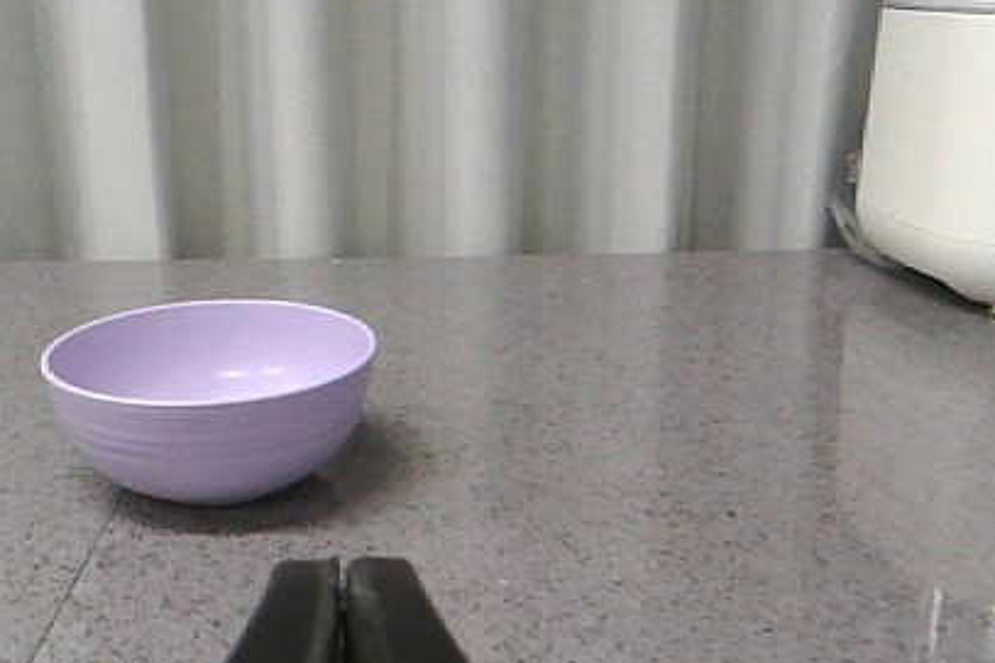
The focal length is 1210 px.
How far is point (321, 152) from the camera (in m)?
0.860
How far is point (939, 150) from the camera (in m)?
0.677
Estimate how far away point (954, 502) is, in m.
0.459
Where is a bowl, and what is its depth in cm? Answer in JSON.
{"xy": [235, 370], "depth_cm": 54.3}
